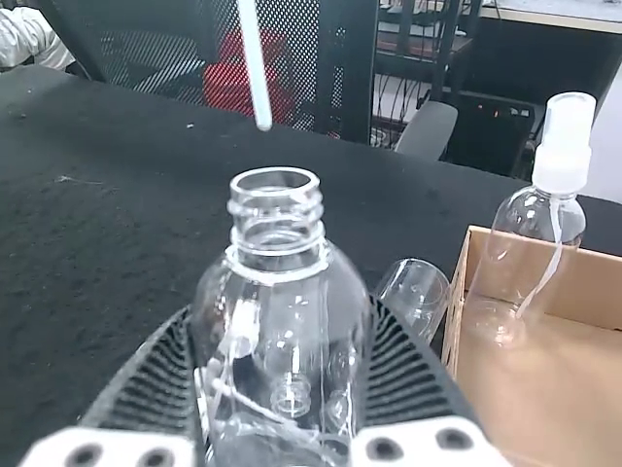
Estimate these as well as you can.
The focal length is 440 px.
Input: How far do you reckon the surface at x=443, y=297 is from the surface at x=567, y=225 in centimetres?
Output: About 8.5 centimeters, straight-line.
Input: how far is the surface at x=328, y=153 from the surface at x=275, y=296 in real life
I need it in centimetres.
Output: 40.1 centimeters or so.
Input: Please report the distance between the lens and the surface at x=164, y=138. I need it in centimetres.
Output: Its depth is about 50.7 centimeters.
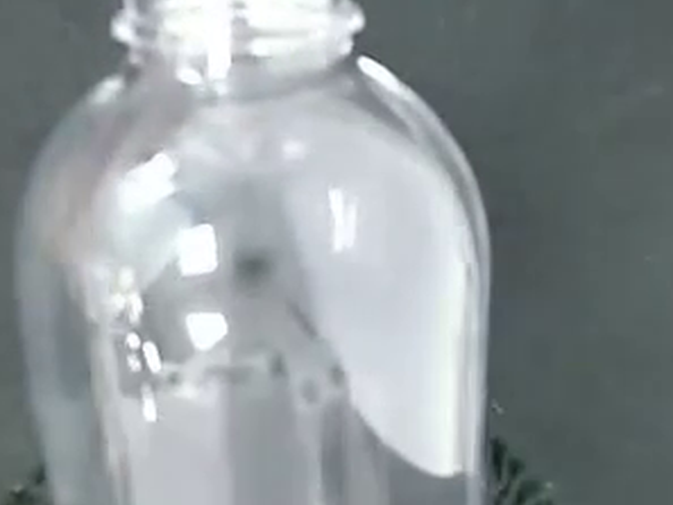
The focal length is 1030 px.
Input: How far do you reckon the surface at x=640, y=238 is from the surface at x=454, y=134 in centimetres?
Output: About 3.8 centimeters, straight-line.
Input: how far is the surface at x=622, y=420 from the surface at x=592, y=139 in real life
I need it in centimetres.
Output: 5.0 centimeters or so.
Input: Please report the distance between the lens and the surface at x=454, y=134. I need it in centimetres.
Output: Its depth is about 16.5 centimeters.
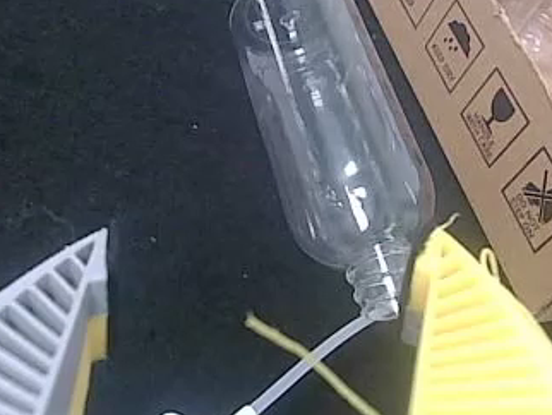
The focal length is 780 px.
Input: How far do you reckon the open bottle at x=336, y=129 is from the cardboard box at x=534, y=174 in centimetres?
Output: About 6.1 centimeters, straight-line.
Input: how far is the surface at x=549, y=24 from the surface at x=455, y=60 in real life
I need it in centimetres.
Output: 9.5 centimeters or so.
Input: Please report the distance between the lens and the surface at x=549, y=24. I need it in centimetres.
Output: Its depth is about 34.0 centimeters.
